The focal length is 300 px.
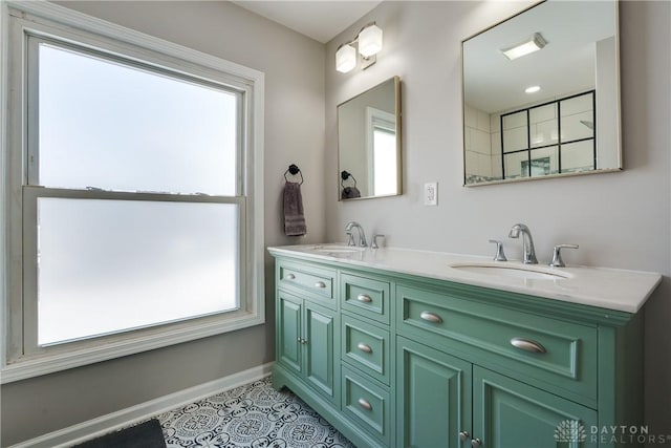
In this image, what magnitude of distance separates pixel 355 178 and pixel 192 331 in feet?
4.64

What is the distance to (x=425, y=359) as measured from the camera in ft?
3.45

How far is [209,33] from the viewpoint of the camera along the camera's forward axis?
1.83 meters

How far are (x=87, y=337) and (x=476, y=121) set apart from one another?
220cm

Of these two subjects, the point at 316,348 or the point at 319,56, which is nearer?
the point at 316,348

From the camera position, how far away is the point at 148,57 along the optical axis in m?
1.63

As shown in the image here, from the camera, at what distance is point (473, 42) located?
1.42 metres

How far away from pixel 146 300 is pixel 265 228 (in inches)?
32.0

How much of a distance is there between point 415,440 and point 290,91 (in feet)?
7.16

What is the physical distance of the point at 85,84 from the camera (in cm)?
151

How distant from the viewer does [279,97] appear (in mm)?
2139

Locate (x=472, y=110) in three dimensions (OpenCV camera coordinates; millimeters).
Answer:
(656, -543, 1426)

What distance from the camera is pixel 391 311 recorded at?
116 cm

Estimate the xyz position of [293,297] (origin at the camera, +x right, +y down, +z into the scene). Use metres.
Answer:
(-0.25, 0.43, 1.75)

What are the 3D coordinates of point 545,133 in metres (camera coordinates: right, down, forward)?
(0.85, -0.36, 1.20)

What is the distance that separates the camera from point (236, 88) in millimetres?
1968

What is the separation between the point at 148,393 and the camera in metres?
1.63

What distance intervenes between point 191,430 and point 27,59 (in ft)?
6.35

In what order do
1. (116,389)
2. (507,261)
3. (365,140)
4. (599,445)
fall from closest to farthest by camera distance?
1. (599,445)
2. (507,261)
3. (116,389)
4. (365,140)

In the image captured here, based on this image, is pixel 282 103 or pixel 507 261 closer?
pixel 507 261

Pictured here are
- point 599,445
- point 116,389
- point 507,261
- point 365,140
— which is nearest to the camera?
point 599,445

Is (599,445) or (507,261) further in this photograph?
(507,261)

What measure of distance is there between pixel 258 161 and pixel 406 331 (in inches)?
57.3
